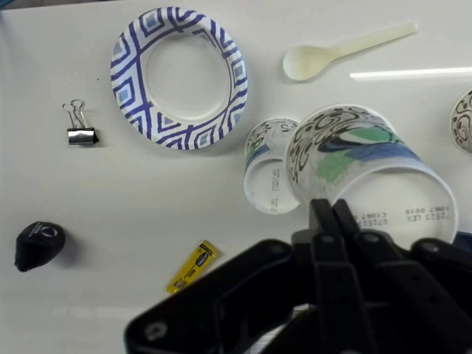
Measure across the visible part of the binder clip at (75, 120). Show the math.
Physical span: about 5.5 cm
Opposite edges: (69, 103), (85, 144)
Span in pixels = sqrt((85 - 69)^2 + (144 - 103)^2) = 44 px
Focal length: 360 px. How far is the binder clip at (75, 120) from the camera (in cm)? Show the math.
Distance = focal length * physical span / span in pixels = 360 * 5.5 / 44 = 45.0 cm
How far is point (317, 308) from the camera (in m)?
0.09
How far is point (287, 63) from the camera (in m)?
0.40
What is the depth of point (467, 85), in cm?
40.2
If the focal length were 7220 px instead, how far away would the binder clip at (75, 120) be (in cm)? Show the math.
Distance = focal length * physical span / span in pixels = 7220 * 5.5 / 44 = 902.5 cm
